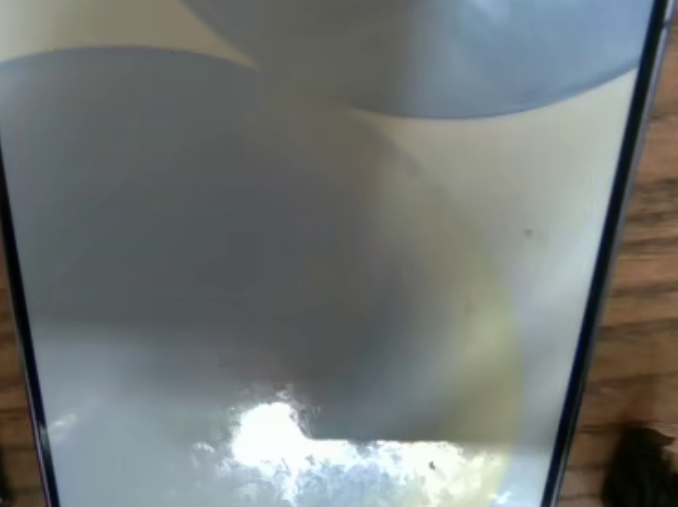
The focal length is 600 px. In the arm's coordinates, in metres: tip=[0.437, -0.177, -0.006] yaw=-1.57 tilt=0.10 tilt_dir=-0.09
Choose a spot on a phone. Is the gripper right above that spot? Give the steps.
Phone: at (315, 122)
Going straight down, the gripper lands at: (284, 478)
Error right in the picture: about 0.003 m
Error up in the picture: about 0.056 m
Picture right, in the arm's axes = (cos(yaw), sin(yaw)) = (cos(-1.57), sin(-1.57)) = (0.001, -1.000)
Picture up, in the arm's axes = (-sin(yaw), cos(yaw)) = (1.000, 0.001)
Move = error right * picture right + error up * picture up = 0.003 * (0.001, -1.000) + 0.056 * (1.000, 0.001) = (0.056, -0.003) m
New position = tip + move = (0.437, -0.177) + (0.056, -0.003) = (0.493, -0.180) m
Distance to move = sqrt(0.056^2 + (-0.003)^2) = 0.056 m
Lined up (within 0.02 m)? 0.056 >= 0.02, so no
